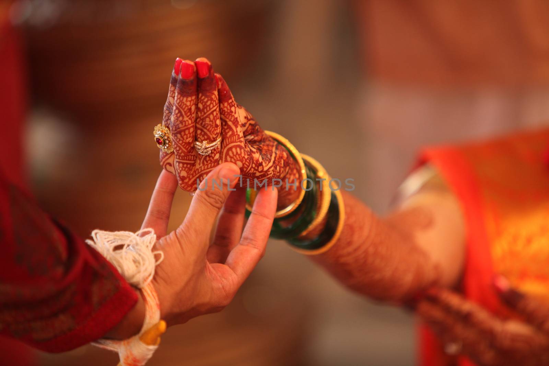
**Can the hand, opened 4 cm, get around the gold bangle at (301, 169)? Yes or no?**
no

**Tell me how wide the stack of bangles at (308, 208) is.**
I'd say 7.1 cm.

